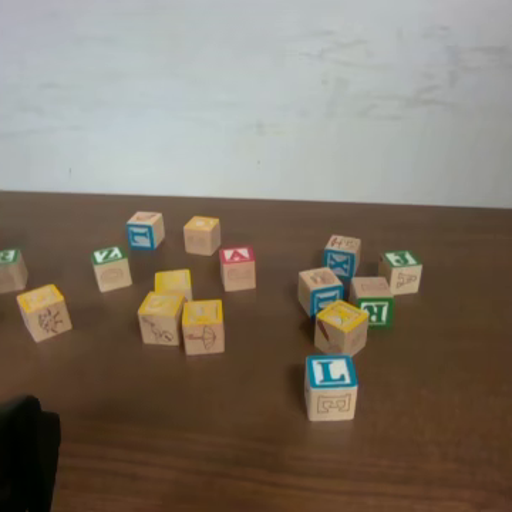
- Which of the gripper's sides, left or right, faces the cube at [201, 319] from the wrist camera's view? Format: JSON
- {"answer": "left"}
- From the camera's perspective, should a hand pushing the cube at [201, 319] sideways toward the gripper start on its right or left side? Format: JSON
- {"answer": "left"}
